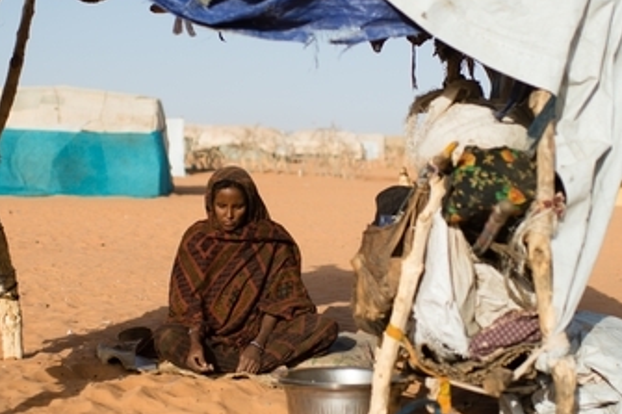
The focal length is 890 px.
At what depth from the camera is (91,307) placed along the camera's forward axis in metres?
8.16

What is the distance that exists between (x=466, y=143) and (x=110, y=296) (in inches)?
202

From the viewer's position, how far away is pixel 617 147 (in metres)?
4.29

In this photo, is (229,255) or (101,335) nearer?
(229,255)

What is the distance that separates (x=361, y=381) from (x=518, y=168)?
145 cm

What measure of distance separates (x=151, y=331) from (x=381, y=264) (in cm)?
225

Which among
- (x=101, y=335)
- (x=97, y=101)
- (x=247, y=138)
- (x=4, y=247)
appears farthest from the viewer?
(x=247, y=138)

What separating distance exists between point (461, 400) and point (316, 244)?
319 inches

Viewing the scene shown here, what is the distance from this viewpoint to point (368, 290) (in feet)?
15.2

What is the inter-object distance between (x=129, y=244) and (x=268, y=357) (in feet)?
24.0

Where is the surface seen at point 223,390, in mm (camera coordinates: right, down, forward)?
(-526, 1103, 5420)

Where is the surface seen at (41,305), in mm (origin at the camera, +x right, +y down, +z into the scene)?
(-2455, 895, 8153)

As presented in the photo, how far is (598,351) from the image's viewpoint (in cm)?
472

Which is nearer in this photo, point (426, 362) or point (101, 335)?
point (426, 362)

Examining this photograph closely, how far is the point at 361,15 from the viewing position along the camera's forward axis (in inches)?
170

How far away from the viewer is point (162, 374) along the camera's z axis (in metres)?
5.72

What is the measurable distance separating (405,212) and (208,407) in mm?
1595

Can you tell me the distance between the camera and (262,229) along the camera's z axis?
6.02 m

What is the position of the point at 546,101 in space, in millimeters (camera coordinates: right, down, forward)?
(1083, -487, 4112)

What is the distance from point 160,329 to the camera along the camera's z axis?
18.9 ft

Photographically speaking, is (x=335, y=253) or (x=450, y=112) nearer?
(x=450, y=112)

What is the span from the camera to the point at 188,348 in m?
5.67

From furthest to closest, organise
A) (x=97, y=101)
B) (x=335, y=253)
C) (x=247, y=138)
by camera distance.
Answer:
1. (x=247, y=138)
2. (x=97, y=101)
3. (x=335, y=253)
